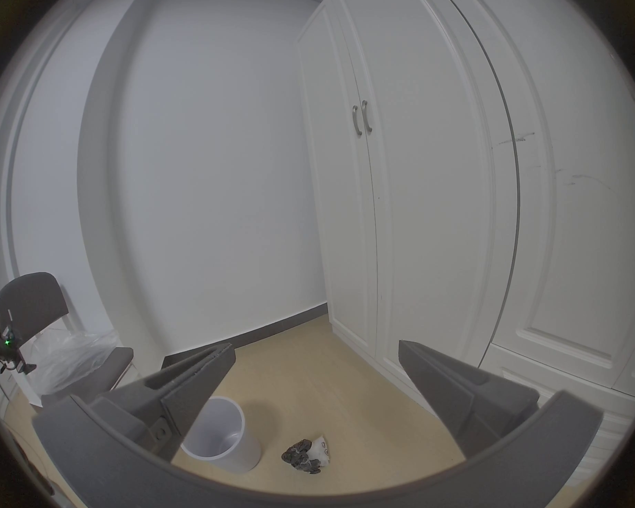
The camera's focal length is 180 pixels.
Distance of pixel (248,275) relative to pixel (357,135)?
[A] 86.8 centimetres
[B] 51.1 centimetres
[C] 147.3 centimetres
A
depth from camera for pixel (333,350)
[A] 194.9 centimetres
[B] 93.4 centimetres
B
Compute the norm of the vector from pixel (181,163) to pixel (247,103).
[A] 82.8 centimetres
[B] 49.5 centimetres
B
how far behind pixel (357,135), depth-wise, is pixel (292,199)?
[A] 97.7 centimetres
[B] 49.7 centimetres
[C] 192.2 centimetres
B
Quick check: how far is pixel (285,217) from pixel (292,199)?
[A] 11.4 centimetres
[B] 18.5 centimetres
A
